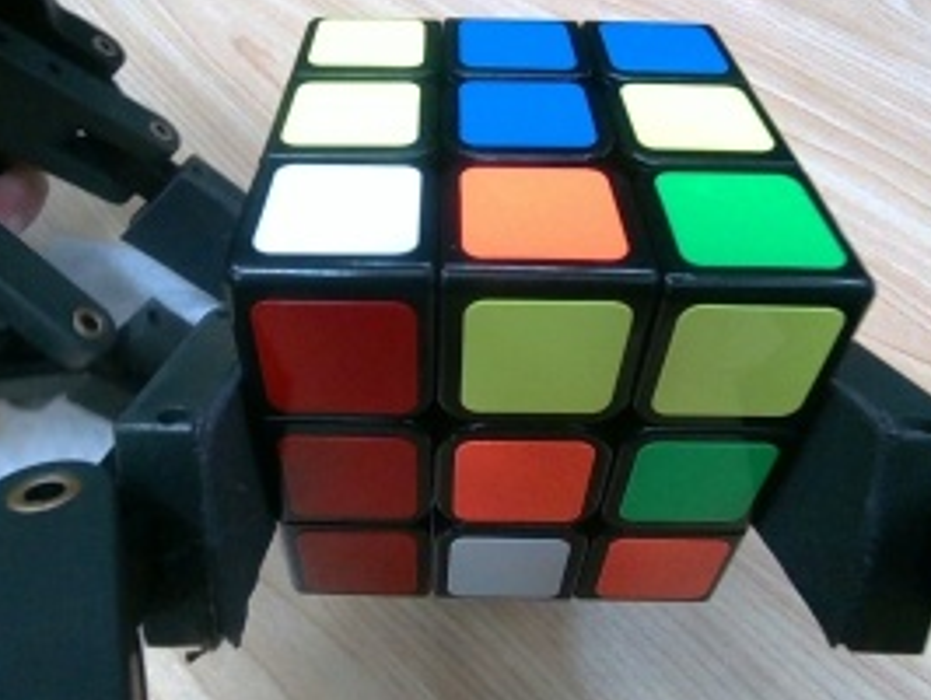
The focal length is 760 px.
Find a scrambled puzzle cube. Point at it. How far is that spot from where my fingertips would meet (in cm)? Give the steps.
Where the fingertips would meet: pixel (489, 359), depth ≈ 11.2 cm
Scrambled puzzle cube: pixel (530, 316), depth ≈ 6.0 cm
Ahead = object depth - fingertip depth = 6.0 - 11.2 = -5.2 cm
Right of the fingertips ≈ -0.1 cm
Down from the fingertips ≈ -0.6 cm
Distance = √(ahead² + right² + down²) = √((-5.2)² + (-0.1)² + (-0.6)²) = 5.2 cm
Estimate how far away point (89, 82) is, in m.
0.147
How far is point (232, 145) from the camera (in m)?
0.230
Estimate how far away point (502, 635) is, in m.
0.140
